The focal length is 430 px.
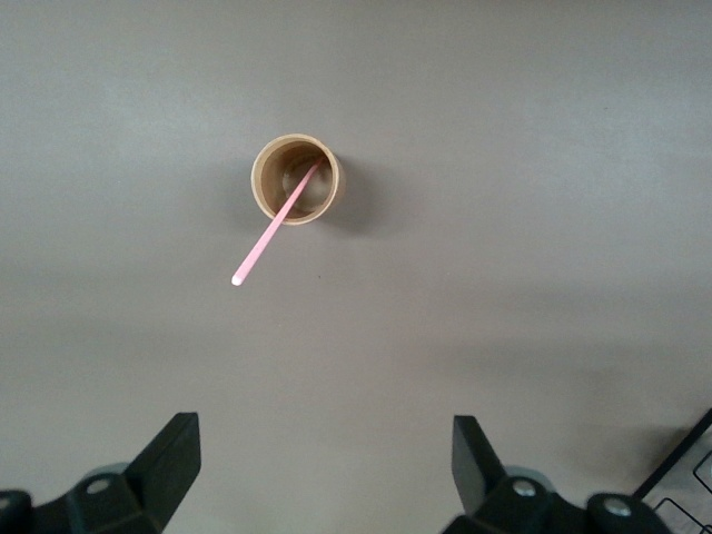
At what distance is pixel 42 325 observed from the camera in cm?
56.1

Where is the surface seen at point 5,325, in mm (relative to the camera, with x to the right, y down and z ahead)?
(-467, 75, 563)

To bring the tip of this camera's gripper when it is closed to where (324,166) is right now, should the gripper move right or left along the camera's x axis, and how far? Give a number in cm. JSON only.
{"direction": "left", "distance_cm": 2.9}

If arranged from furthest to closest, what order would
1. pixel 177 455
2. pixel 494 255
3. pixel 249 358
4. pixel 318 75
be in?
pixel 249 358 > pixel 494 255 > pixel 318 75 > pixel 177 455

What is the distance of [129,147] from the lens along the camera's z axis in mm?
515

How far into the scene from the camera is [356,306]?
0.54 meters

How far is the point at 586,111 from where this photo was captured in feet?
1.62

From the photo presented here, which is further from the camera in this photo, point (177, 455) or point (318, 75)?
point (318, 75)

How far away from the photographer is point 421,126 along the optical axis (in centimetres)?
50.1

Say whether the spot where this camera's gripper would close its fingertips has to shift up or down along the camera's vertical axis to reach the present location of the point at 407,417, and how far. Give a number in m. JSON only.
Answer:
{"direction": "down", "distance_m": 0.138}

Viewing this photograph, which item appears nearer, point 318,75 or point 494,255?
point 318,75

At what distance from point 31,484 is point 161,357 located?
11.08 inches

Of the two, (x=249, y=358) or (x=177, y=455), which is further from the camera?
(x=249, y=358)

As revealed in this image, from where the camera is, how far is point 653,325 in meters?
0.54

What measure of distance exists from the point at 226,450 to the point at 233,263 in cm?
26.2

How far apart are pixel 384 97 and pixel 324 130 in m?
0.08

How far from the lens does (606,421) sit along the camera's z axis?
564 millimetres

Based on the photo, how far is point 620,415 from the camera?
56.2 cm

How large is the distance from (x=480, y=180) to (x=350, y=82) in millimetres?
189

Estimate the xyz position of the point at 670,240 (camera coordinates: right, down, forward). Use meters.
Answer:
(0.378, -0.034, 0.517)

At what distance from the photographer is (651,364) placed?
0.55 meters

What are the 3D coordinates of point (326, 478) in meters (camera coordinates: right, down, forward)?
(-0.045, 0.290, 0.592)

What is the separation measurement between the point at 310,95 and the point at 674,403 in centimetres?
60.4

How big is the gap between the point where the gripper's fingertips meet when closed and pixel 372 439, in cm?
44.9

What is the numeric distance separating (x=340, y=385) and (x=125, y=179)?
373mm

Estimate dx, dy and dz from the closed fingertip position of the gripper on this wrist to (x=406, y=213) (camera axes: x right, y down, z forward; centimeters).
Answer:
(6.8, -12.7, 35.7)

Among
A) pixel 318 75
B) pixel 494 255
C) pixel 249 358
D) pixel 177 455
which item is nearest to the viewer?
pixel 177 455
